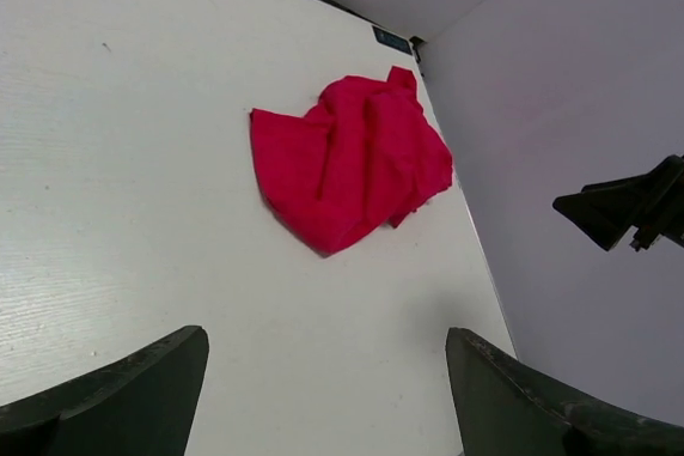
Question: Does a 10cm opening suffice to grasp the cloth at <348, 168> across its width? Answer yes or no.
Answer: No

